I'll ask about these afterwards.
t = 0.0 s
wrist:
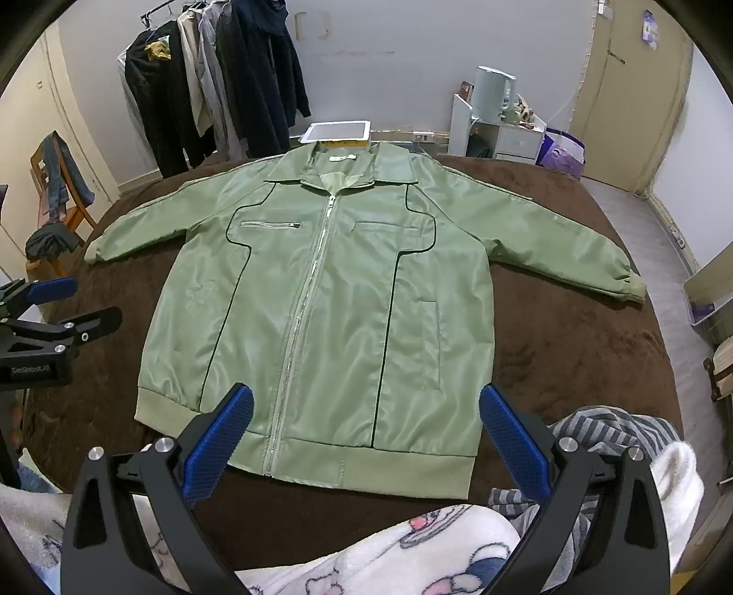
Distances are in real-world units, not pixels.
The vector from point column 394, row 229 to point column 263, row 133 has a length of 77 centimeters.
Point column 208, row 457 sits 7 centimeters from the camera.
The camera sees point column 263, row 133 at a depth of 86 centimeters.
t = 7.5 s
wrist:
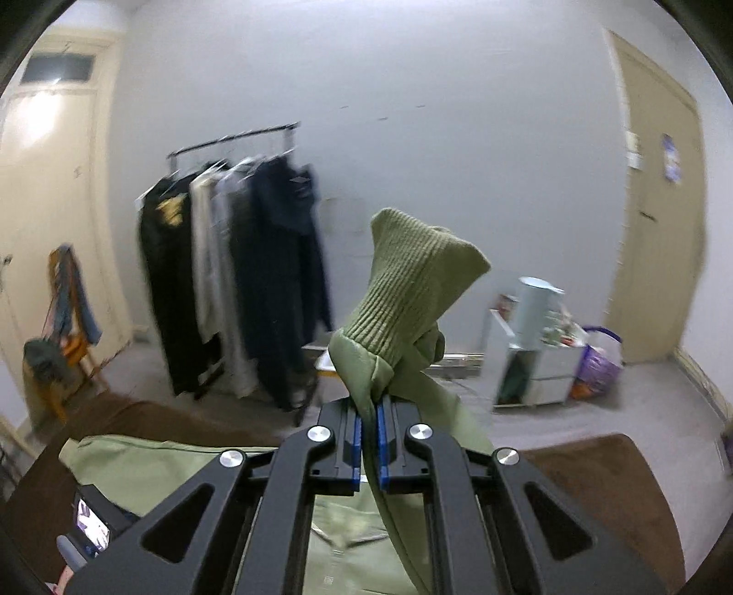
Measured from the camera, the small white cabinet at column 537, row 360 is 101 centimeters away.
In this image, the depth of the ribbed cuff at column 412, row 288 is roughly 11 centimeters.
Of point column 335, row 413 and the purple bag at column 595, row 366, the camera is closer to point column 335, row 413.
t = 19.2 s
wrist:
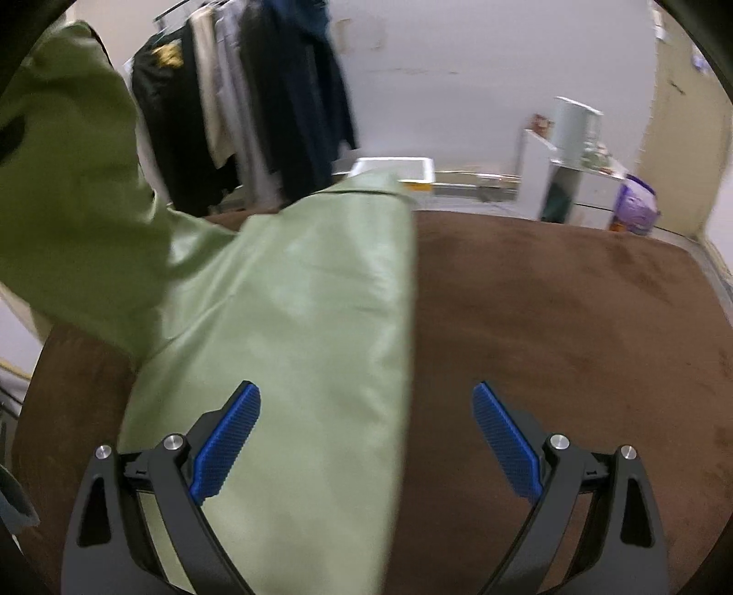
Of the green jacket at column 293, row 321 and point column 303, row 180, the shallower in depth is the green jacket at column 293, row 321.
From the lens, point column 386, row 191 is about 35 centimeters away.
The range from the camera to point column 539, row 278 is 30 centimeters.
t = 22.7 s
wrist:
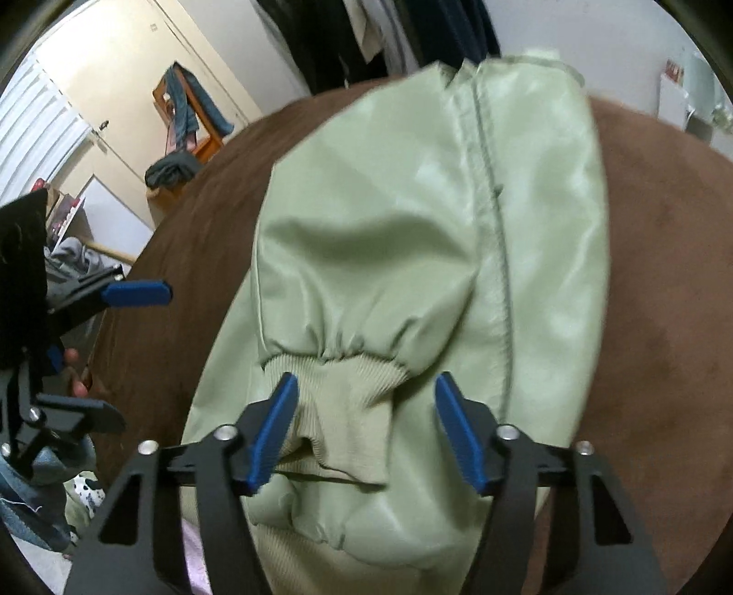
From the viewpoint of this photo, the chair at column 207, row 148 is 103 centimeters away.
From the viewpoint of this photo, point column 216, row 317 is 27 centimeters away.
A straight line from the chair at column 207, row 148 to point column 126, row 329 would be 107 centimeters long.
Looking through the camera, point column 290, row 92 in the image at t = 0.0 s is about 96 centimeters away.
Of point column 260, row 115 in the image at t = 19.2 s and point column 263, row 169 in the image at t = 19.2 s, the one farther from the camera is point column 263, row 169 in the image at t = 19.2 s.
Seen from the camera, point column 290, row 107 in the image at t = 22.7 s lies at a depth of 49 centimeters.
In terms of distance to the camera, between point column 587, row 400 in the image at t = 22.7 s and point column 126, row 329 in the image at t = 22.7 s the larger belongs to point column 126, row 329 in the image at t = 22.7 s.
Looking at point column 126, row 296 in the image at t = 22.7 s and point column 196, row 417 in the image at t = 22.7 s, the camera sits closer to point column 126, row 296 in the image at t = 22.7 s.
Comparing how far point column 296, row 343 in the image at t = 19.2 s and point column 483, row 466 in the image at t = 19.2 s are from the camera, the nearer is point column 483, row 466 in the image at t = 19.2 s.
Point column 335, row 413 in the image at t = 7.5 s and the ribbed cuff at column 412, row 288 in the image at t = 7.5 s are 6 centimeters apart.
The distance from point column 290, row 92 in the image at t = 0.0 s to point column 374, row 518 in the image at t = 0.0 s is 142 centimeters.
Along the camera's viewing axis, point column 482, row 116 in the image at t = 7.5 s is 90 centimeters out.
